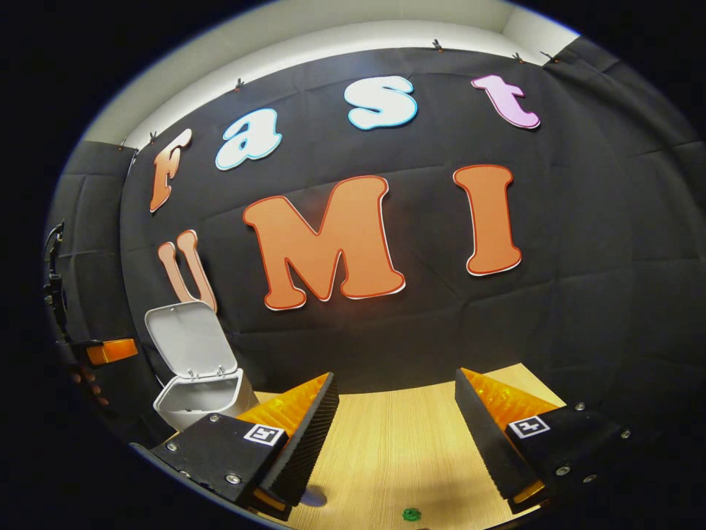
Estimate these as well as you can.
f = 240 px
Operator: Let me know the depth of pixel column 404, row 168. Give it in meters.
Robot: roughly 0.566 m
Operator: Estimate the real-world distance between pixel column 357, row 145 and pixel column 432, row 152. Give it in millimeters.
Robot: roughly 206 mm
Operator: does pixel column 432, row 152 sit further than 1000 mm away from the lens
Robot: no
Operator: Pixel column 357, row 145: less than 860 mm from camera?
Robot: yes
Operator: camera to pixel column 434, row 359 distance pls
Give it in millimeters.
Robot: roughly 615 mm
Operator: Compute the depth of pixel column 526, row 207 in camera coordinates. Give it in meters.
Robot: roughly 0.544 m
